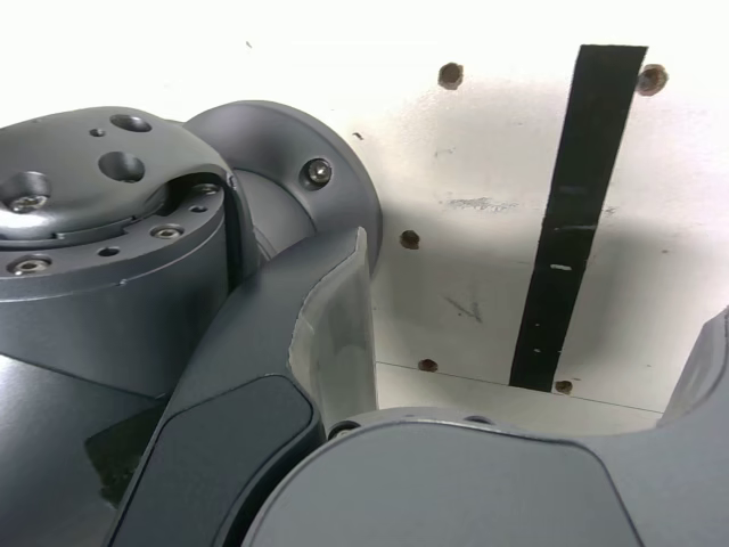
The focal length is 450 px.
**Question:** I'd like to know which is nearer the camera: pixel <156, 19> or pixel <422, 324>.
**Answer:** Pixel <156, 19>

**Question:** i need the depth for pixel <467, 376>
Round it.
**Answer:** 22 cm

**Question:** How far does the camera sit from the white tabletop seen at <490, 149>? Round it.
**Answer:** 17 cm

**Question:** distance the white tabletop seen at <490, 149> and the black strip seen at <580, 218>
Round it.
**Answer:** 4 cm

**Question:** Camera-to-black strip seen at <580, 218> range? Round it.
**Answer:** 17 cm

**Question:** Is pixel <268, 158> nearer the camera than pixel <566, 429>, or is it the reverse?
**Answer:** Pixel <268, 158>

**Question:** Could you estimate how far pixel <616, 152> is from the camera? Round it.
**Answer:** 16 cm

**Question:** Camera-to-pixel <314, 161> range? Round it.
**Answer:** 17 cm

